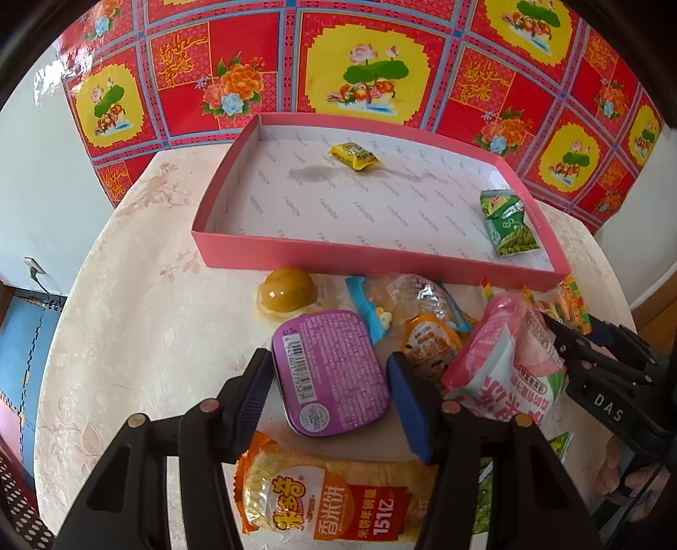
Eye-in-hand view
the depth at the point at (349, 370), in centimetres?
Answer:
11.5
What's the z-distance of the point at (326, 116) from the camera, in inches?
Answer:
8.6
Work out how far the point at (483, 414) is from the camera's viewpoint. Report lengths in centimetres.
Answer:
8.9
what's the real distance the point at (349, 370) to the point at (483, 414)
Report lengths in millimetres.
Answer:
67
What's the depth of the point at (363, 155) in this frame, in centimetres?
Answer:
20.3
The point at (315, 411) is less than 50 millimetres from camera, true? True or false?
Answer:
False
